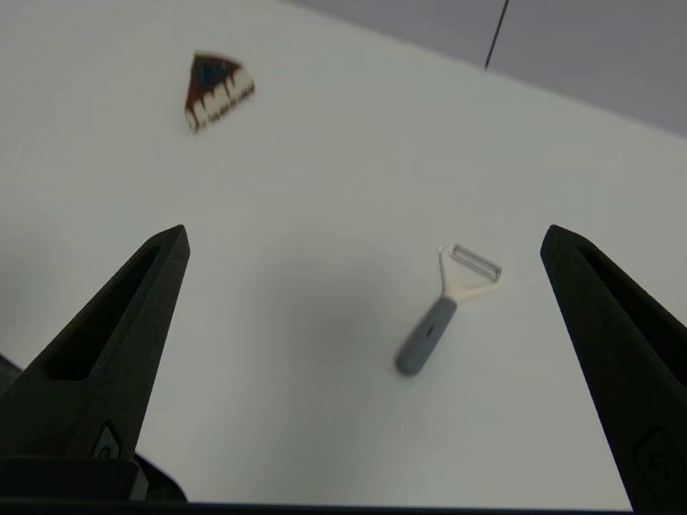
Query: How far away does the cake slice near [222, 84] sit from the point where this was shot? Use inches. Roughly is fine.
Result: That's 22 inches.
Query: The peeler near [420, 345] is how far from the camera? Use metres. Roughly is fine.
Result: I'd say 0.43 metres.
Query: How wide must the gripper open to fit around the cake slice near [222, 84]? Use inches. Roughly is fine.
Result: Roughly 3 inches.
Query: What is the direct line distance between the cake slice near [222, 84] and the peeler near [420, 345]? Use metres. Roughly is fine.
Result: It's about 0.39 metres.
